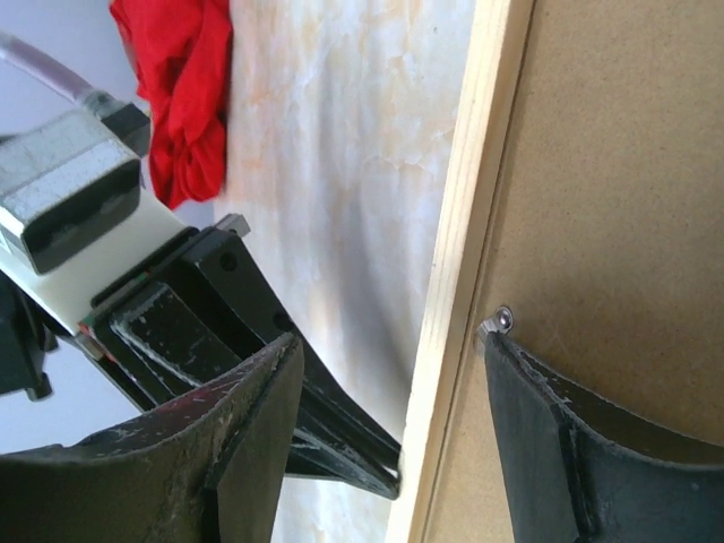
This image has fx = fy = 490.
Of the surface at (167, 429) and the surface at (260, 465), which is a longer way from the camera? the surface at (260, 465)
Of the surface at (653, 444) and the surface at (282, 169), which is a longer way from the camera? the surface at (282, 169)
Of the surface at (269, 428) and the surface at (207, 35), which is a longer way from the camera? the surface at (207, 35)
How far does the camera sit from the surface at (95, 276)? 19.1 cm
